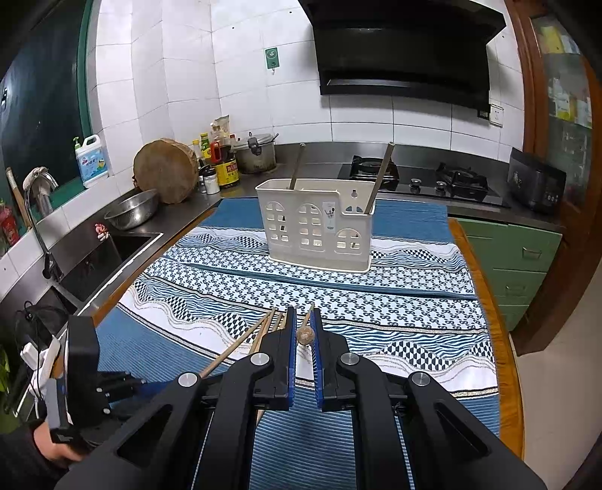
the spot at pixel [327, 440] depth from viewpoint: 18.3 centimetres
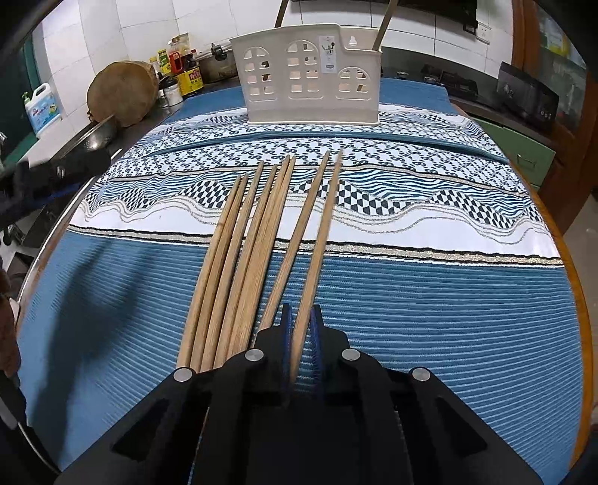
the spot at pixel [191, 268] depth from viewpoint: 16.1 centimetres
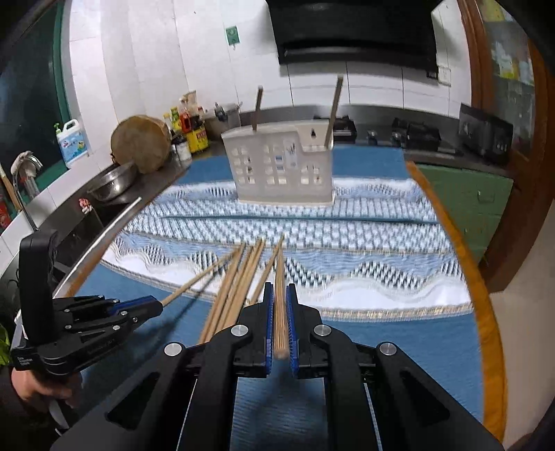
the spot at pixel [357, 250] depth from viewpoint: 28.3 centimetres
